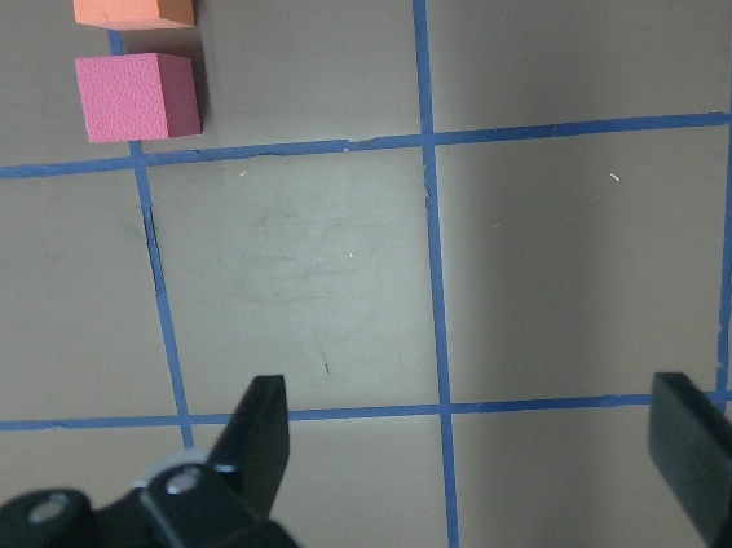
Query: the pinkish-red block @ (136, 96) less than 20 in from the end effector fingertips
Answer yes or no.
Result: yes
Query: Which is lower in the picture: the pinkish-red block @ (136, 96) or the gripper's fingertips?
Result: the gripper's fingertips
